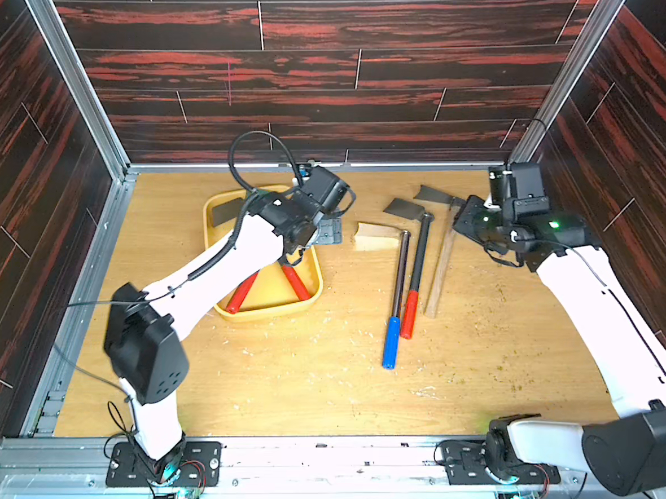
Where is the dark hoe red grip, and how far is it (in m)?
(408, 208), 1.102 m
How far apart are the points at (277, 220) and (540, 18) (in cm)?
79.5
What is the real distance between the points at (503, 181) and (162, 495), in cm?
76.6
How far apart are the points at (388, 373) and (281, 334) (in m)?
0.239
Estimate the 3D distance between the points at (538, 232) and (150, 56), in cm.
88.5
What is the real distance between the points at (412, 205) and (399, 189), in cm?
7.9
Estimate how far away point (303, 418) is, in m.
0.810
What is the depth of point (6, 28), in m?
0.797
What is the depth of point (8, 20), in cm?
79.5
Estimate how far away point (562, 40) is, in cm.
95.4
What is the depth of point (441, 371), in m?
0.863
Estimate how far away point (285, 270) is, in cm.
96.4
